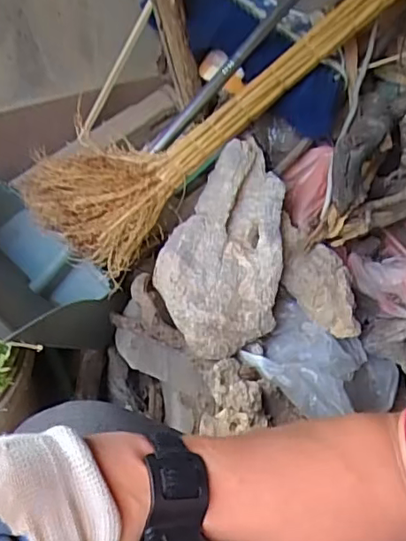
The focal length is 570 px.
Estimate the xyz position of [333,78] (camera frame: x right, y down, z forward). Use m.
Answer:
(0.171, -0.251, 0.761)

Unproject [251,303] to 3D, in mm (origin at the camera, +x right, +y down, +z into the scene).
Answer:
(56, 38, 656)

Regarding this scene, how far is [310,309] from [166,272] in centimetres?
17.5

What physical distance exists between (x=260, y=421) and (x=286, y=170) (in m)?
0.342

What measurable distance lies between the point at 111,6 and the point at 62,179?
329mm

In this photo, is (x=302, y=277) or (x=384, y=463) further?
(x=302, y=277)

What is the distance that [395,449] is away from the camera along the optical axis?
0.369 meters

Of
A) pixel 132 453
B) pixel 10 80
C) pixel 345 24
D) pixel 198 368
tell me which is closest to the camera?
pixel 132 453

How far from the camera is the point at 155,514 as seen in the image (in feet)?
1.020

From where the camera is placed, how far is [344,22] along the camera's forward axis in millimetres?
740

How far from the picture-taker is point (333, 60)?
0.761 meters

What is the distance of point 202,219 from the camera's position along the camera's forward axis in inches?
27.90

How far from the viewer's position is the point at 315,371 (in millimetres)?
628

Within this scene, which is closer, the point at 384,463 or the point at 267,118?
the point at 384,463

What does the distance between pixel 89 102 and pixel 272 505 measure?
711mm

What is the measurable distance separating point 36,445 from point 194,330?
355 millimetres

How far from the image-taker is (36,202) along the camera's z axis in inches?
28.12

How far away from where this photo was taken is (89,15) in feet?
2.866

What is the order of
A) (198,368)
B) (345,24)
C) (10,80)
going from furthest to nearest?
(10,80)
(345,24)
(198,368)

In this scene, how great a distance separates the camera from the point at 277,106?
767mm

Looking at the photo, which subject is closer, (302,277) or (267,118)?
(302,277)

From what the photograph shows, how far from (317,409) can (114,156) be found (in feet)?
1.314

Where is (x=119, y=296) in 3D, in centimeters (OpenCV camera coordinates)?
(-9.7, 3.1, 68.0)
